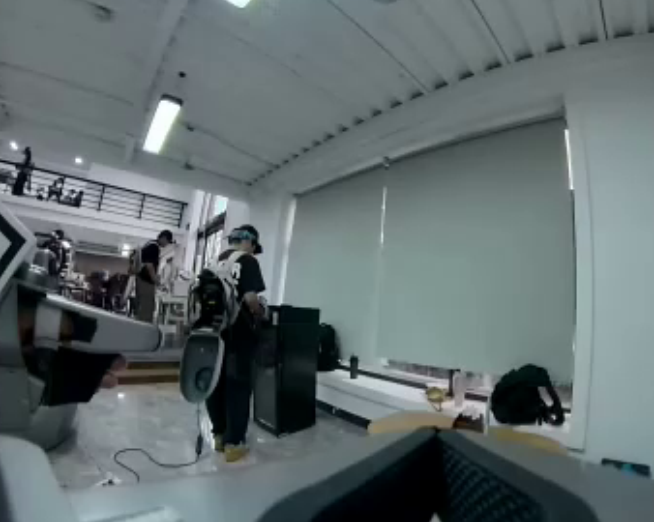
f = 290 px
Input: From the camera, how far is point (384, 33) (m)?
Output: approximately 1.76 m
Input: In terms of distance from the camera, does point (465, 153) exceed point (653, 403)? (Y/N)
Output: Y
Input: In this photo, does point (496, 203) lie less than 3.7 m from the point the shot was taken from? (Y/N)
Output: Y
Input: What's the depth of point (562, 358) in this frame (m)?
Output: approximately 1.33 m
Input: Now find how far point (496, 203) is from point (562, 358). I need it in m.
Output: approximately 1.21 m
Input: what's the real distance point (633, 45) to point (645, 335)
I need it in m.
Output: approximately 1.85 m
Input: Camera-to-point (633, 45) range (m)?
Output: approximately 0.93 m
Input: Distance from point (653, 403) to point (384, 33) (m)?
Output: approximately 2.80 m
